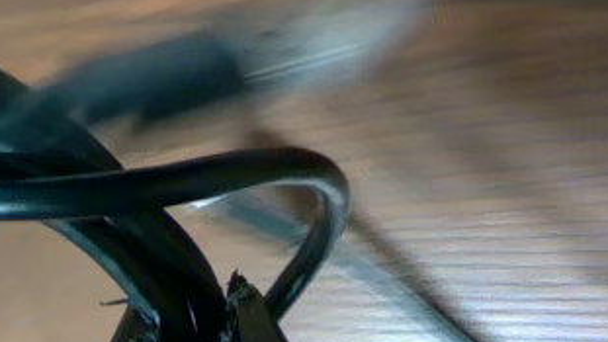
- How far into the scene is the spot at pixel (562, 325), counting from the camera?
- approx. 17.9 cm
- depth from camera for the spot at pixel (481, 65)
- approx. 18.6 cm
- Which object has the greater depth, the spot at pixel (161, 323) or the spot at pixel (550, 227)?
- the spot at pixel (550, 227)
